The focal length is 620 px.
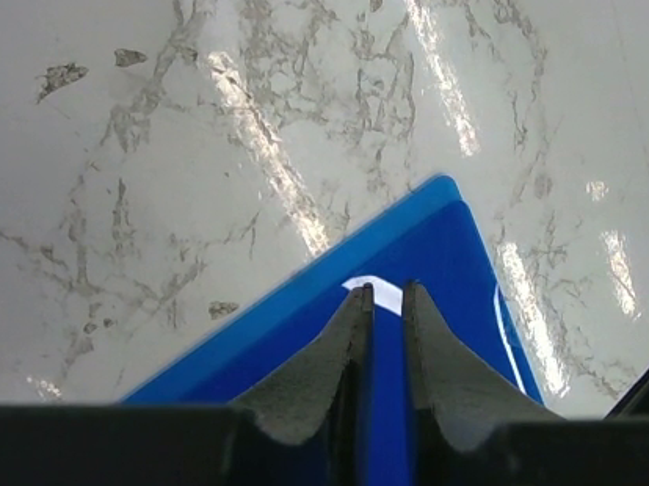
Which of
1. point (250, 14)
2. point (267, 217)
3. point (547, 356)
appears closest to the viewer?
point (250, 14)

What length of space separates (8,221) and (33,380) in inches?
1.99

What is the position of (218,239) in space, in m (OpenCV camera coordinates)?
(-0.036, -0.002, 0.220)

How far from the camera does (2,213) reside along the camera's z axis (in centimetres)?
18.7

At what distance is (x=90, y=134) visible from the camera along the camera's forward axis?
0.193 meters

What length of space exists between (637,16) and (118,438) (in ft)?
1.117

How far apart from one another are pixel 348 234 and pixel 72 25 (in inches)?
4.66

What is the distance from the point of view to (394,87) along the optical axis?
239 millimetres

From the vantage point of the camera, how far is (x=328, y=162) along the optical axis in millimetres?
233

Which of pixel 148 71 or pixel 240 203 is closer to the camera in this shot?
pixel 148 71

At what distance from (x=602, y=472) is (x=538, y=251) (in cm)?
28.6

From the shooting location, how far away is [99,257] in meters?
0.203

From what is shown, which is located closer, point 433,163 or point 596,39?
point 433,163

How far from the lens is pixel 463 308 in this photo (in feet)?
0.919

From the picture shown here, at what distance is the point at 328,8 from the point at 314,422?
180 millimetres

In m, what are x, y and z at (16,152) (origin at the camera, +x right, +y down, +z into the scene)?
(-0.088, -0.026, 0.185)

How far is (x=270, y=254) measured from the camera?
0.231m

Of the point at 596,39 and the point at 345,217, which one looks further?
the point at 596,39

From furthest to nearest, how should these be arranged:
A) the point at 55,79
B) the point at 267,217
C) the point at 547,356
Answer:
the point at 547,356 > the point at 267,217 > the point at 55,79

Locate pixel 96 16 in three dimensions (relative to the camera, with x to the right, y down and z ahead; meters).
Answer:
(-0.067, -0.067, 0.186)

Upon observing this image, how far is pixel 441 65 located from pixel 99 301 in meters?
0.156

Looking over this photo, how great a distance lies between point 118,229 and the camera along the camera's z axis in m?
0.203

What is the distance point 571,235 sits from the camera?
0.311m
